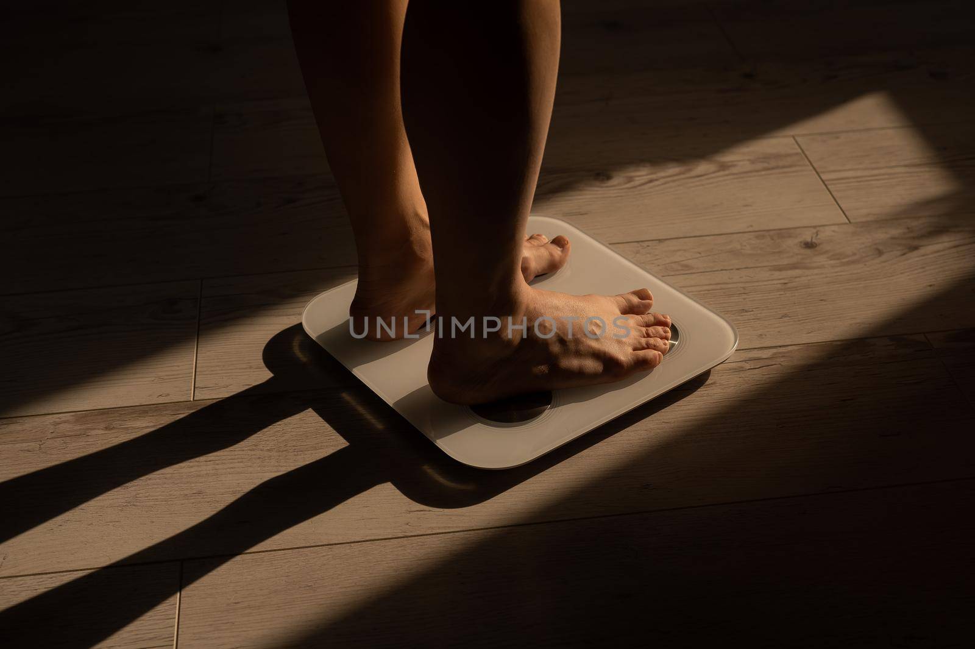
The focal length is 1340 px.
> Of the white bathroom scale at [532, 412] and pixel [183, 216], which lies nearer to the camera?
the white bathroom scale at [532, 412]
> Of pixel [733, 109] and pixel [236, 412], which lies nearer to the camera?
pixel [236, 412]
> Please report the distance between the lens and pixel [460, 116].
95.5 cm
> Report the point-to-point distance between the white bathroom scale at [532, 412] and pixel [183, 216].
48.5 cm
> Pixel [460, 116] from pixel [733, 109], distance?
69.7 cm
